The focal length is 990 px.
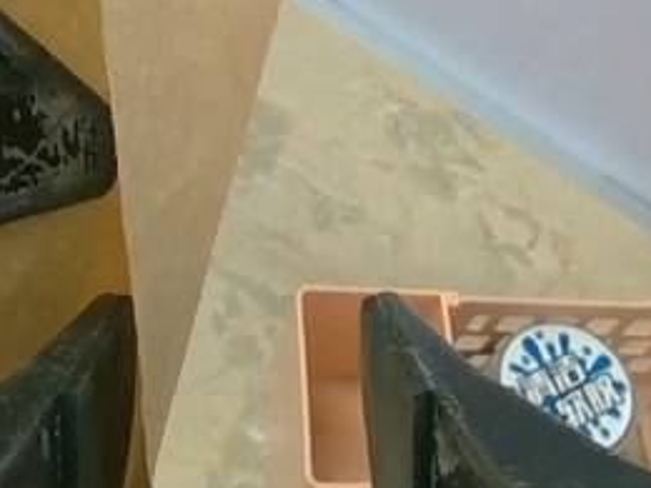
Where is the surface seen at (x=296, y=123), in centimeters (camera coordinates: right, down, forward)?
(-1.7, -6.9, 56.3)

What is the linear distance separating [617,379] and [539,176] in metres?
0.179

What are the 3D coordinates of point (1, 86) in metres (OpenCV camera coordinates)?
(-0.039, -0.019, 0.116)

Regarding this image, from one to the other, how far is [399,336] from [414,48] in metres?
0.524

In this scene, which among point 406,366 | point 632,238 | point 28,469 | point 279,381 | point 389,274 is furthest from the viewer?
point 632,238

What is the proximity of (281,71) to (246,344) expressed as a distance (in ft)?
0.591

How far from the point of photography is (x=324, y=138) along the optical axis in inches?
22.13

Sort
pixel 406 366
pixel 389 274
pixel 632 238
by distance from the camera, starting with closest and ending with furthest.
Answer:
pixel 406 366 < pixel 389 274 < pixel 632 238

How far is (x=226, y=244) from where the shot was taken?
20.15 inches

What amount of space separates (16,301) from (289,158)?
1.343ft

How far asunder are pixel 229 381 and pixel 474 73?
25.9cm

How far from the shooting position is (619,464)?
86 mm

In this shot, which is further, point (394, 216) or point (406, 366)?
point (394, 216)

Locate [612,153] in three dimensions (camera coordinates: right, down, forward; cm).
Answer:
(16.9, -5.4, 59.6)

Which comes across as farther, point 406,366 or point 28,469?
point 406,366

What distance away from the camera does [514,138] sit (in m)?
0.609

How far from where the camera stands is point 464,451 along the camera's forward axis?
8.7cm

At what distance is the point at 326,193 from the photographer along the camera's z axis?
542 millimetres

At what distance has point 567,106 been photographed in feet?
1.952

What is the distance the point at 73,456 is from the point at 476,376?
0.044 m

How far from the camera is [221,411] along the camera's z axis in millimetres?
466

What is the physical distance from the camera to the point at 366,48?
0.604 meters
